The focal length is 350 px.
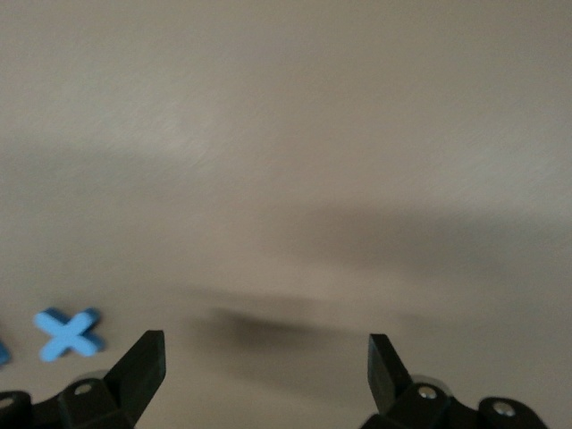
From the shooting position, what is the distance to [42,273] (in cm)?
19.9

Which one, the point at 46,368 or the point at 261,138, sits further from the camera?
the point at 46,368

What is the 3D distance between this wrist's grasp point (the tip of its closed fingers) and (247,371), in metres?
0.046

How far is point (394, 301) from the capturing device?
19.1 cm

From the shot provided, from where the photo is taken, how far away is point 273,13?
17.6 cm

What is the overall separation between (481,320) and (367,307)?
0.063 metres

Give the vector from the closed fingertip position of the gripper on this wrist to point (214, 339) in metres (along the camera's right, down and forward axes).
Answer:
(-0.032, 0.007, 0.034)

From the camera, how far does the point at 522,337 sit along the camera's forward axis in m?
0.190

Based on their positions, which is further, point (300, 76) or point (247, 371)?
point (247, 371)

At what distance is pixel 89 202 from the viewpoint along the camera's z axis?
192 mm

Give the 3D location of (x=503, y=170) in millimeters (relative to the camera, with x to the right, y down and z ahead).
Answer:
(112, -25, 180)

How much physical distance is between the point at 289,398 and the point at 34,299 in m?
0.160

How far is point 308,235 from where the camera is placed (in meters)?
0.189

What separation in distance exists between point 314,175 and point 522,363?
15.6 cm

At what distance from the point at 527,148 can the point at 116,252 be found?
229 millimetres

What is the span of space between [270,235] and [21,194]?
5.63 inches

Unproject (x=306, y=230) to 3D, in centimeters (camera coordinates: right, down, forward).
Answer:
(0.9, 0.6, 18.8)

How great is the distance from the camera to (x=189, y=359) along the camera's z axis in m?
0.201

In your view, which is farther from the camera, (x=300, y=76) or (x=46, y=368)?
(x=46, y=368)

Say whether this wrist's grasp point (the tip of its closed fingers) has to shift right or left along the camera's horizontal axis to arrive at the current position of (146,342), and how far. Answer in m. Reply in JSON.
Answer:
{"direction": "left", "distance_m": 0.047}

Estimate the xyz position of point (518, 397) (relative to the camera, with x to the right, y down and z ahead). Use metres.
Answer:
(0.130, 0.101, 0.194)

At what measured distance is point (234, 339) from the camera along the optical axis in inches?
7.79

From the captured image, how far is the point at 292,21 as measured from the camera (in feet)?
0.577

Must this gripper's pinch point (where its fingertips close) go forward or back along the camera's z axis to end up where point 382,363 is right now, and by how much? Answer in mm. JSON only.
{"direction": "back", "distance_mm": 40}

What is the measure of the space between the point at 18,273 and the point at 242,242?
0.438 feet
